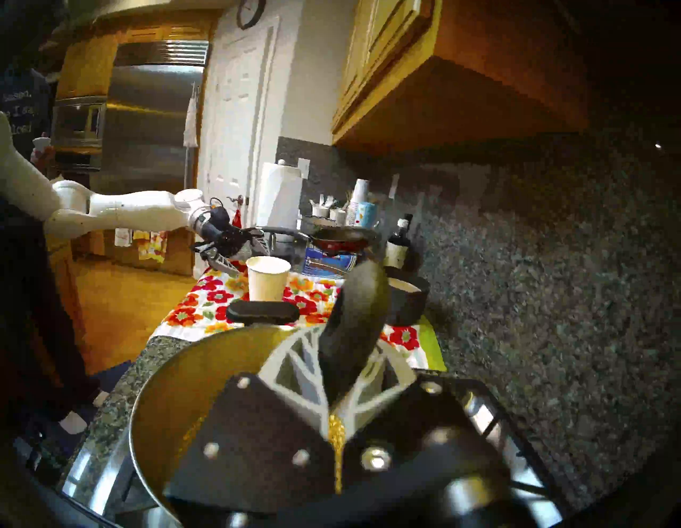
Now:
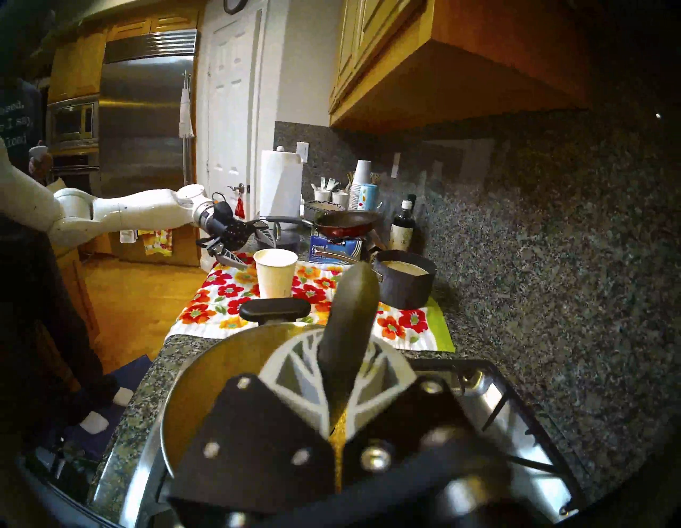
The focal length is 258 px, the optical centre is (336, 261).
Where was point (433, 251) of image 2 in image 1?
[427, 270]
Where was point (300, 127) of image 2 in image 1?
[302, 144]
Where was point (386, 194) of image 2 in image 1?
[383, 213]
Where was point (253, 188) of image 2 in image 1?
[252, 200]
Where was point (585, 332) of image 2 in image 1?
[579, 353]
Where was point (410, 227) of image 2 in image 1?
[405, 246]
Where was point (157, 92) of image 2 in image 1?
[164, 99]
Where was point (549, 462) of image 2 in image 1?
[541, 485]
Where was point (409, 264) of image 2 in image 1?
[403, 281]
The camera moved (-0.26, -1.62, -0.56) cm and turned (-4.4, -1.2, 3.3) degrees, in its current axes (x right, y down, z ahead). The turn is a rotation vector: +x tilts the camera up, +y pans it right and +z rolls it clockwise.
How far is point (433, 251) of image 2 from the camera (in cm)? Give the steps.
In image 1: (427, 270)
Lens distortion: small
Without the rotation = (427, 270) rotated by (4.4, 1.2, -3.3) degrees = (433, 245)
Shift in y = 245 - 251 = -6 px, too small to triangulate
Depth by eye ≈ 78.2 cm
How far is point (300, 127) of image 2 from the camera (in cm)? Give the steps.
In image 1: (302, 144)
Lens distortion: small
Without the rotation = (302, 144) rotated by (4.4, 1.2, -3.3) degrees = (299, 122)
Shift in y = 122 - 127 = -5 px, too small to triangulate
Depth by eye ≈ 143.1 cm
